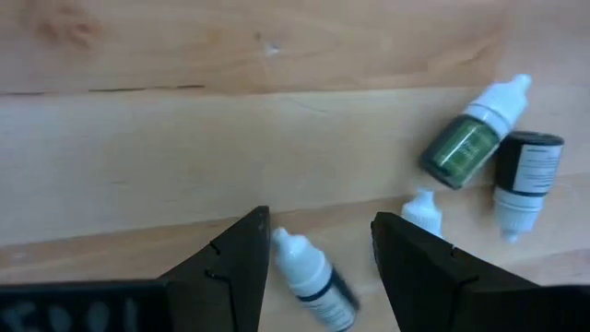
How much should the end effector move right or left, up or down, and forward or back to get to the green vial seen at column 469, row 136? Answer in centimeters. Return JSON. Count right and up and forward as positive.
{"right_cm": 5.1, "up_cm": 3.0, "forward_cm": 0.7}
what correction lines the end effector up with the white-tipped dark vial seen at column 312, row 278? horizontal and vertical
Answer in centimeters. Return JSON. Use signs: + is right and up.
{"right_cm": -0.5, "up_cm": -1.9}
